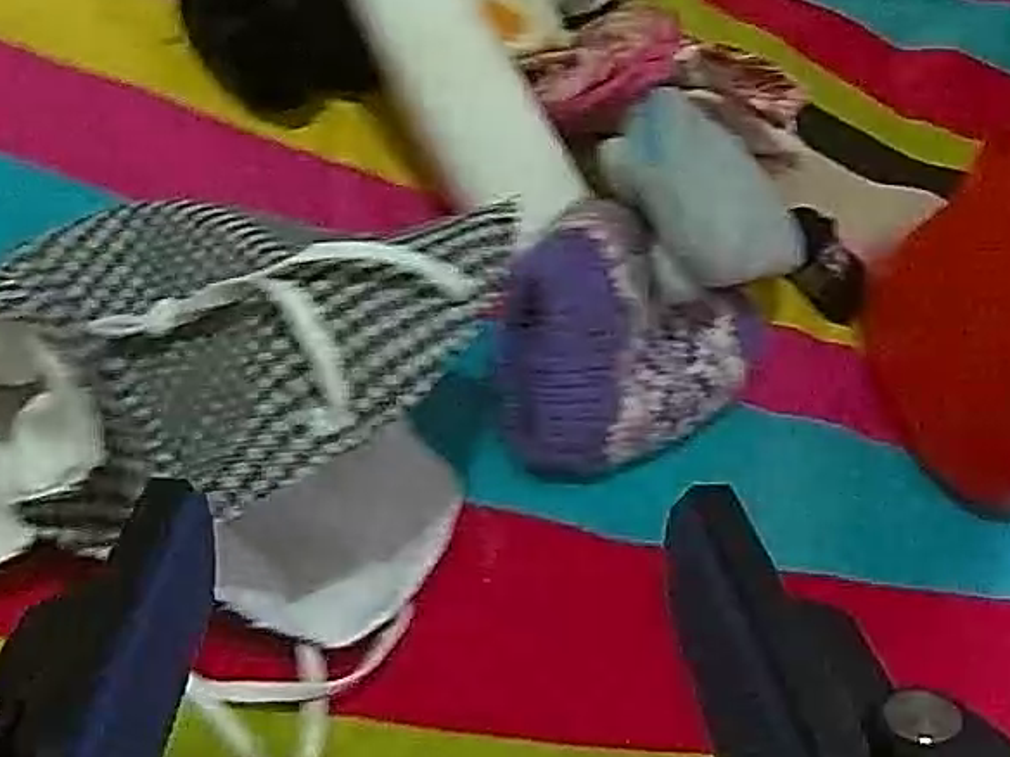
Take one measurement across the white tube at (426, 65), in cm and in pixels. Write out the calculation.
Real size ~ 4.1 cm
Edges: (382, 89), (497, 29)
Size in pixels = sqrt((497 - 382)**2 + (89 - 29)**2) = 130 px
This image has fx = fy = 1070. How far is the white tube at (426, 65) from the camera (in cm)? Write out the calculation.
Depth = focal length * real size / size in pixels = 1070 * 4.1 / 130 = 33.7 cm
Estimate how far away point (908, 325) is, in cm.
40.9
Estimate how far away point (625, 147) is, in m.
0.33
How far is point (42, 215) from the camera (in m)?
0.28
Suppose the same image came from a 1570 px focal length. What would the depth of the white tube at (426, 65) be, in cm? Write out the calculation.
Depth = focal length * real size / size in pixels = 1570 * 4.1 / 130 = 49.5 cm
